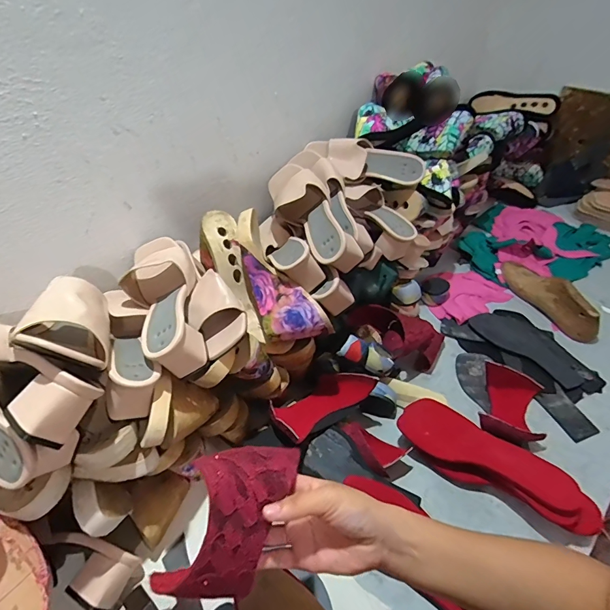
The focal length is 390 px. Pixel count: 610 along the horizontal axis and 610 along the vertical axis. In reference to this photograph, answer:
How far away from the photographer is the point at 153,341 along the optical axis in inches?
18.16

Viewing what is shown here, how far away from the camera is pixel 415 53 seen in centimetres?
132.9

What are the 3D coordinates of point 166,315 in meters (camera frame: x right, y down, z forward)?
(-0.171, 0.013, 0.488)

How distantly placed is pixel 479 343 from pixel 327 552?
1.807ft

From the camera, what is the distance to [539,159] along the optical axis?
3.761ft

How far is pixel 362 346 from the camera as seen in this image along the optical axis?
654mm

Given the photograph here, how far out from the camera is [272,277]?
592 millimetres

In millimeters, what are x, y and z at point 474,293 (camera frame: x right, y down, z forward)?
(376, -25, 873)

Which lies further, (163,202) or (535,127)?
(535,127)

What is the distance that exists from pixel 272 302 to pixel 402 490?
0.320 metres

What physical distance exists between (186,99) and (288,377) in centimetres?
44.6

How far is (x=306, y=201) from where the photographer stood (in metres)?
0.671

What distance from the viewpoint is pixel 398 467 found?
0.616 m

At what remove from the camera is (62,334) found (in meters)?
0.459

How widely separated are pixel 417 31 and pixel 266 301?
1247 mm

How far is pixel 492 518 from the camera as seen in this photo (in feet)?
1.792

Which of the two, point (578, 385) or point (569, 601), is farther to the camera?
point (578, 385)

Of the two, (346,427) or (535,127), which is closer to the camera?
(346,427)

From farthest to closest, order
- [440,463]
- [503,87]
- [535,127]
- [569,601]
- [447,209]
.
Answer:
[503,87] > [535,127] > [447,209] > [440,463] > [569,601]

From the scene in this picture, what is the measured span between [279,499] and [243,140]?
57.0 centimetres

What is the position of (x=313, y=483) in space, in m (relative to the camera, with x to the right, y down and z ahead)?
(0.008, 0.158, 0.347)

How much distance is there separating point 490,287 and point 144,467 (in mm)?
777

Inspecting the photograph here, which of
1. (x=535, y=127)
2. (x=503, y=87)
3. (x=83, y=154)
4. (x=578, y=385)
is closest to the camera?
(x=83, y=154)
